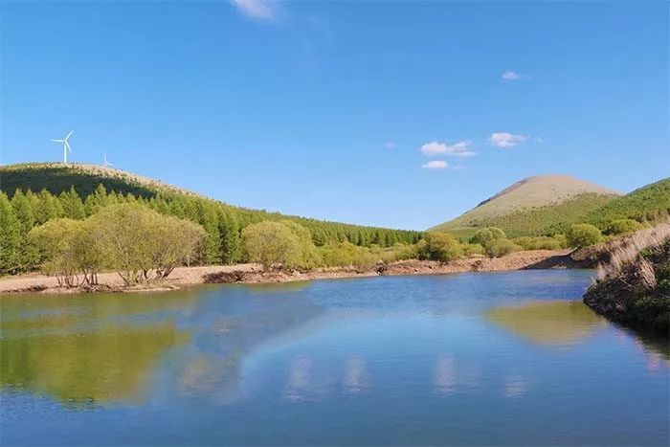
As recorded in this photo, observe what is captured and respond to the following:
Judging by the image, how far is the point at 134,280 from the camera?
68562 millimetres

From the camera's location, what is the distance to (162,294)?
57250mm

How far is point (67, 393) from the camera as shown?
16797 millimetres

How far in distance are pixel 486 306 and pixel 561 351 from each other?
17.4 meters

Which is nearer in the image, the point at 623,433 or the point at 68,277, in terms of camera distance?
the point at 623,433

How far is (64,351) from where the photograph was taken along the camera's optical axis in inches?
954

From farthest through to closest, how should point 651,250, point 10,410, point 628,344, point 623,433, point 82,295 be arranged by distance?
point 82,295 → point 651,250 → point 628,344 → point 10,410 → point 623,433

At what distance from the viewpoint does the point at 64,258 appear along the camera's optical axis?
64062mm

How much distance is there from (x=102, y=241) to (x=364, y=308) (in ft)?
123

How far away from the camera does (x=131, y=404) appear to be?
15.4m

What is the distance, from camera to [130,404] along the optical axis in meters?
15.3

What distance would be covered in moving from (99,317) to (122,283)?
1344 inches

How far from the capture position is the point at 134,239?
6631 cm

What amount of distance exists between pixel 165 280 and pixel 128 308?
3256 centimetres

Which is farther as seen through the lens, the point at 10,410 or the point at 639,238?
the point at 639,238

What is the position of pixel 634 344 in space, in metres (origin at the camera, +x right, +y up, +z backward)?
(11.32, -4.56, -21.30)

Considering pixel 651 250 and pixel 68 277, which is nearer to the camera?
pixel 651 250

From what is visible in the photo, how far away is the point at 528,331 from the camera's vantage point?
1006 inches

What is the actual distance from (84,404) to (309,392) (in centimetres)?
624

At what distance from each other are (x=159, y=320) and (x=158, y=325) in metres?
2.90

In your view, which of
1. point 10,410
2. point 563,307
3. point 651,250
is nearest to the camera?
point 10,410

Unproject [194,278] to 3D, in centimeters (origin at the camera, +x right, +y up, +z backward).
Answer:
(-1988, -774, -7981)

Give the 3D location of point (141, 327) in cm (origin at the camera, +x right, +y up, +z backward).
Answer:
(-1074, -578, -3119)
